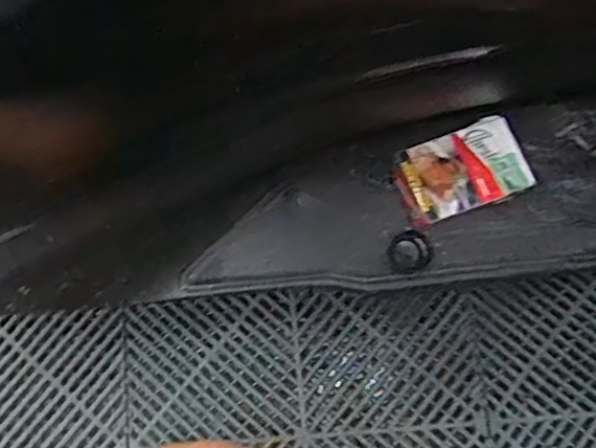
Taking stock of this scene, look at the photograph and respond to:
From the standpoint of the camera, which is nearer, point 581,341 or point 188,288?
point 188,288

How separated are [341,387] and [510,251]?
320 mm

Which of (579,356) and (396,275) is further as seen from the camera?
(579,356)

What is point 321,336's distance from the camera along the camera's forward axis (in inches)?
30.79

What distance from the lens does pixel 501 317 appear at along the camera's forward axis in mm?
776

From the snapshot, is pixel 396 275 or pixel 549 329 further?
pixel 549 329

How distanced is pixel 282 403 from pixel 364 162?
0.35 m

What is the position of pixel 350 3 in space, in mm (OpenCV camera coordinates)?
(59, -247, 773)

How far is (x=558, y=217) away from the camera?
52.3 cm

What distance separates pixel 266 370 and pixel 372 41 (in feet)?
1.28

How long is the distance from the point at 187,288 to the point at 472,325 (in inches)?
16.90

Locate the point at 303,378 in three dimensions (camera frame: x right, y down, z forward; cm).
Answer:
(0.6, 17.5, 77.0)

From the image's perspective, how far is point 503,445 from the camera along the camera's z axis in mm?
742

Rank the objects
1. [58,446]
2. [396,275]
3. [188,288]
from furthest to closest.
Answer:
1. [58,446]
2. [396,275]
3. [188,288]

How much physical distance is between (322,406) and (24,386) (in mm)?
345

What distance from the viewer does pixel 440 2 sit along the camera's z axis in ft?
2.07

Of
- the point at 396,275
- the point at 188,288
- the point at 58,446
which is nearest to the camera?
the point at 188,288

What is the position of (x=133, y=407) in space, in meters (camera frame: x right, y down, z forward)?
(-0.187, 0.209, 0.760)

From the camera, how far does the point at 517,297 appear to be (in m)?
0.78

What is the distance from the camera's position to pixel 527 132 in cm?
53.8

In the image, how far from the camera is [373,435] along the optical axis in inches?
29.62

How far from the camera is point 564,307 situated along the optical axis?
0.78 meters

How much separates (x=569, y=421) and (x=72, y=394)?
55.6 centimetres
